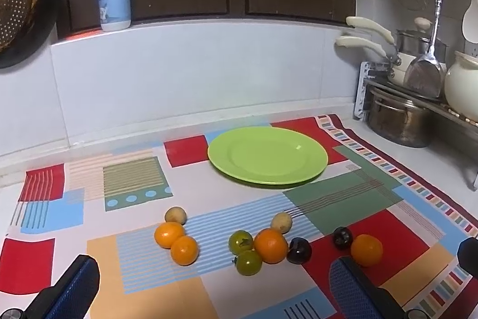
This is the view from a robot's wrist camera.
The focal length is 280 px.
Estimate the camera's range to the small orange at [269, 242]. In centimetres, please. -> About 28.7 cm.
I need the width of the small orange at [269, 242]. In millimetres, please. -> About 32 mm.
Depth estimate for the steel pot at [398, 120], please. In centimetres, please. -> About 53.6 cm.
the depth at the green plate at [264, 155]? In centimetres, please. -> About 50.8 cm.
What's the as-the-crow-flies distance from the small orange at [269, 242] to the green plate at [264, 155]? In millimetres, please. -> About 248 mm.
